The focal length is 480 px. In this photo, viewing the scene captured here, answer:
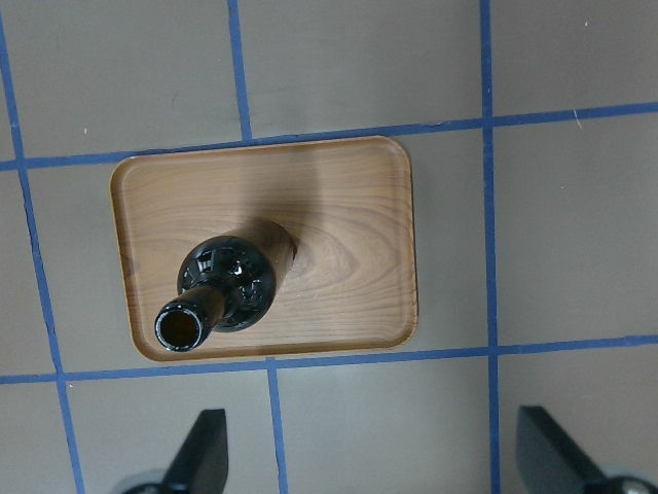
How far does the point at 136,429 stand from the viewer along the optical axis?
55.3cm

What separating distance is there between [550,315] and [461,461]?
0.195 metres

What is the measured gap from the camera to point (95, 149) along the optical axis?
49.8cm

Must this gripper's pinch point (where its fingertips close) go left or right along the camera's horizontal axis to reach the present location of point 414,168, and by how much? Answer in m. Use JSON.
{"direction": "right", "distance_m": 0.073}

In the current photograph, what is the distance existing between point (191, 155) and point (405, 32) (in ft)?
0.813

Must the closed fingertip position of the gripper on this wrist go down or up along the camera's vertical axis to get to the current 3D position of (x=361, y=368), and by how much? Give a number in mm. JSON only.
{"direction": "down", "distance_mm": 76}

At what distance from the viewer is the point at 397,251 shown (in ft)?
1.648

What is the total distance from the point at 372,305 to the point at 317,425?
15.6cm

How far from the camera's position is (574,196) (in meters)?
0.488

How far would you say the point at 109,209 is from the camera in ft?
1.667

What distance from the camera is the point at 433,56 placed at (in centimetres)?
47.0

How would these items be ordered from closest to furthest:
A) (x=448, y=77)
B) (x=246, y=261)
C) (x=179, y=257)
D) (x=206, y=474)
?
1. (x=206, y=474)
2. (x=246, y=261)
3. (x=448, y=77)
4. (x=179, y=257)

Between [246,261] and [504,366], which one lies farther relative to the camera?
[504,366]

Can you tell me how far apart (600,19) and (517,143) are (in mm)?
138

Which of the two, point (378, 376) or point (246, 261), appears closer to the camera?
point (246, 261)

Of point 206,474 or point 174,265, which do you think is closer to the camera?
point 206,474

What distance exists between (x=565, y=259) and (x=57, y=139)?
1.796 ft

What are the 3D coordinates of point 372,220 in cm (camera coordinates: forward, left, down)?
(49.8, -4.3, -2.9)

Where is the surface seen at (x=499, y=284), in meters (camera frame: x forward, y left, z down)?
(0.507, -0.178, 0.038)

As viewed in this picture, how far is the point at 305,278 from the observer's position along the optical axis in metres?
0.512

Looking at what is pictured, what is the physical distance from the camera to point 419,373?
1.728 ft

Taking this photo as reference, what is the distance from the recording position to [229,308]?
0.317 metres

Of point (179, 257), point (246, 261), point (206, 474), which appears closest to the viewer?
point (206, 474)

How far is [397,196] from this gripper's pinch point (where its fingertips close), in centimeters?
35.4

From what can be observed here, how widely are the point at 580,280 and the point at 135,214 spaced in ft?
1.561

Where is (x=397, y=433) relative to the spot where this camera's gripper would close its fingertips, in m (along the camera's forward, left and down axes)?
(0.380, -0.062, 0.152)

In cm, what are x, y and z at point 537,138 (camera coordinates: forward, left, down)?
(47.9, -20.7, -11.1)
